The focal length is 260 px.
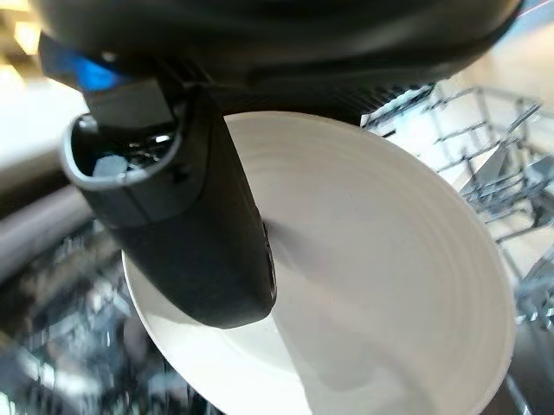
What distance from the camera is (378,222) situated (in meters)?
0.111

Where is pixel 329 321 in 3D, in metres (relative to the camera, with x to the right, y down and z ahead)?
(0.031, 0.061, 0.151)

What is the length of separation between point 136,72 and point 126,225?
3.0 cm

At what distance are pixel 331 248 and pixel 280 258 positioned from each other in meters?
0.030

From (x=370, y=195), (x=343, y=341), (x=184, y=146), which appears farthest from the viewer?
(x=343, y=341)

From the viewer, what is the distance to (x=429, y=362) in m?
0.124

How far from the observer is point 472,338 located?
0.360 ft

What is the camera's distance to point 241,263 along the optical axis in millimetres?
73

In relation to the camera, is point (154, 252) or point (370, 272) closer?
point (154, 252)

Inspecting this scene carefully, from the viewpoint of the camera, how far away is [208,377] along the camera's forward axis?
0.169m

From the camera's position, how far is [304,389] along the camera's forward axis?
0.161 meters

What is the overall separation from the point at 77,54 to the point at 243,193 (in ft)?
0.133

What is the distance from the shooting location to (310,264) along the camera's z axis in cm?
14.0

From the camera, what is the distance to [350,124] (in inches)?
3.64

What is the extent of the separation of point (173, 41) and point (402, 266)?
118 mm

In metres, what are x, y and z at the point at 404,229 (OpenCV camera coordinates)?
(0.053, 0.006, 0.107)

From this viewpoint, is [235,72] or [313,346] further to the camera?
[313,346]

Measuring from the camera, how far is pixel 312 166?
0.106 meters

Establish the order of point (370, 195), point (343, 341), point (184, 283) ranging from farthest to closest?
point (343, 341) > point (370, 195) > point (184, 283)

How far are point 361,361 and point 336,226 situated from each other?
0.082 metres

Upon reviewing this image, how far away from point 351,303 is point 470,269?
0.059m

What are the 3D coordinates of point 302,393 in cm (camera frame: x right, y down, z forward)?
(1.6, 11.0, 16.1)

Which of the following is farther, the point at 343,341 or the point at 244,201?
the point at 343,341
